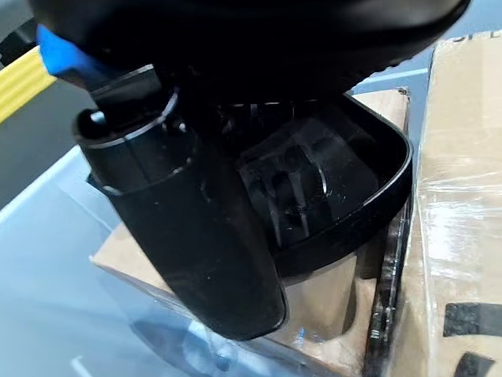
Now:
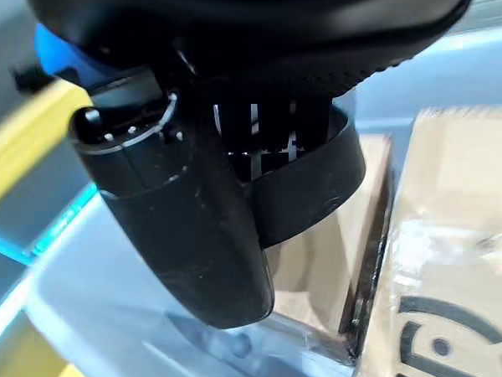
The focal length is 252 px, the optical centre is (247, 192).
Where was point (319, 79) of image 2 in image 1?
on the gripper
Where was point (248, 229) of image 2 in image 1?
on the gripper
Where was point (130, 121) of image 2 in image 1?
on the gripper
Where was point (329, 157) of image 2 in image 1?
moved
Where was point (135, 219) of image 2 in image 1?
on the gripper
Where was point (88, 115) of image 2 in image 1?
on the gripper
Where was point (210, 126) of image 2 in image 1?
on the gripper
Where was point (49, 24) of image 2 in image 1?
on the gripper
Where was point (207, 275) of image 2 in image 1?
on the gripper
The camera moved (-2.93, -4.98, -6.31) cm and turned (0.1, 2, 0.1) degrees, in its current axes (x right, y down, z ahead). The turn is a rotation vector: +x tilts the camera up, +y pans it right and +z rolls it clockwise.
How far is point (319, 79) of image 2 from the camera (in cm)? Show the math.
Match in image 1: it moves with the camera, so can't triangulate
Estimated depth ≈ 5.8 cm
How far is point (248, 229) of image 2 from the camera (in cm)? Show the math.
Match in image 1: it moves with the camera, so can't triangulate
Estimated depth ≈ 6.8 cm
